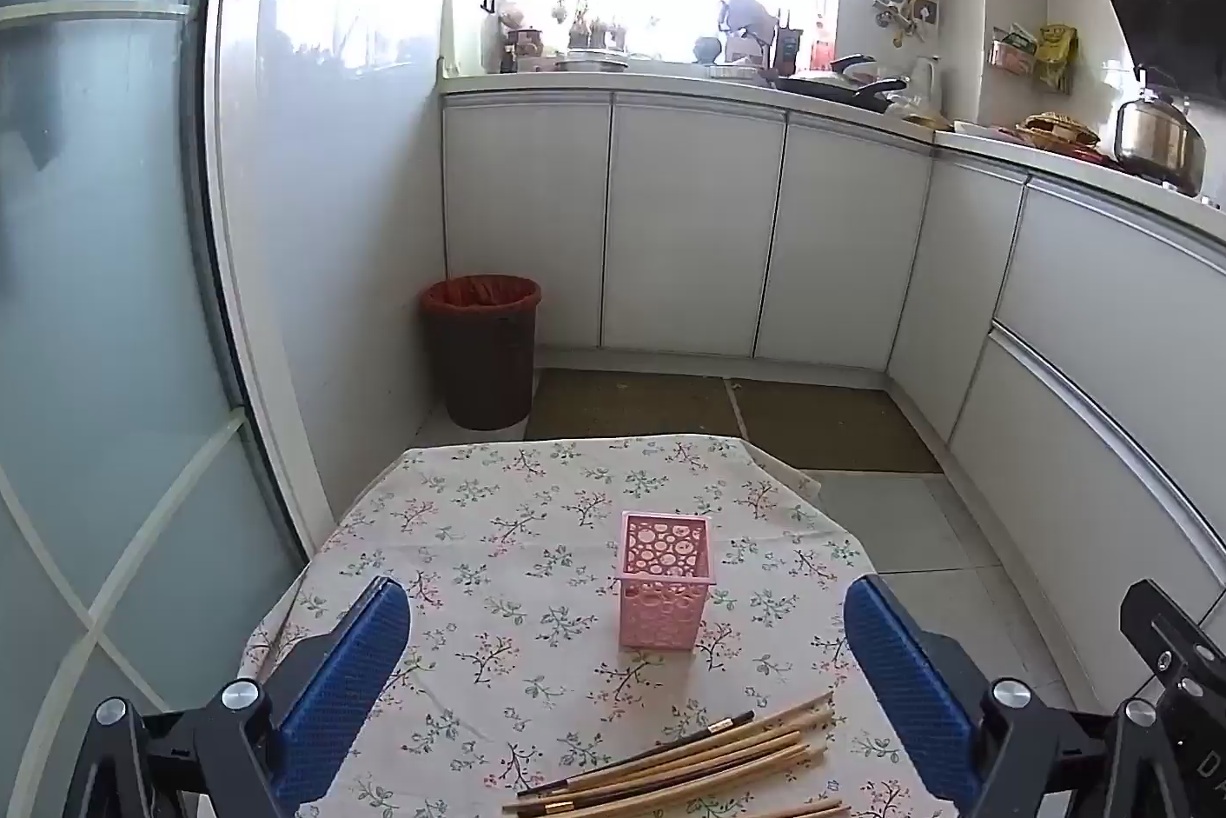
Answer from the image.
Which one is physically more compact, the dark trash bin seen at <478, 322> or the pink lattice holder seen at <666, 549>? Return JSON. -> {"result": "pink lattice holder"}
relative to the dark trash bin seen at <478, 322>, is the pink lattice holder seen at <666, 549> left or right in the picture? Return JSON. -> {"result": "right"}
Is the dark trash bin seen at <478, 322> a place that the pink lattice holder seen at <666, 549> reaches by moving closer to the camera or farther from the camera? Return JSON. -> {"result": "farther"}
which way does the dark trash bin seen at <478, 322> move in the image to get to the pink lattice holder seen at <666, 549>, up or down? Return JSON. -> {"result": "down"}
